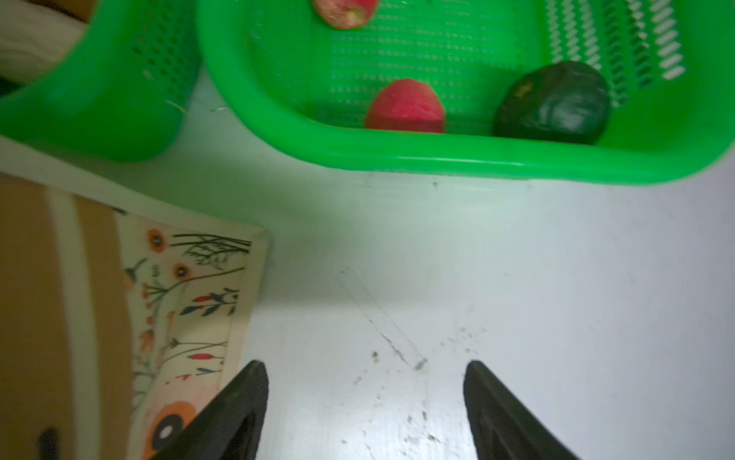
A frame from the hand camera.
> What depth does the camera see point x=266, y=341 at? I need it in cm. Reply in plain English.
Somewhere near 17.7 cm.
> depth of point x=507, y=79
I need it in cm. Reply in plain English.
22.5 cm, roughly.
> hey which is further back, point x=154, y=165 or point x=469, y=420
Reply in plain English.
Point x=154, y=165 is more distant.
> I'd like the distance from the camera to point x=168, y=363. I need it in cm. Reply in plain English.
13.9 cm.
> What is the depth value of point x=491, y=241? I need it in cm. Reply in plain English.
20.3 cm, roughly.
> How far away from the viewer does point x=433, y=372 sit? I need it in cm. Reply in plain English.
About 18.3 cm.
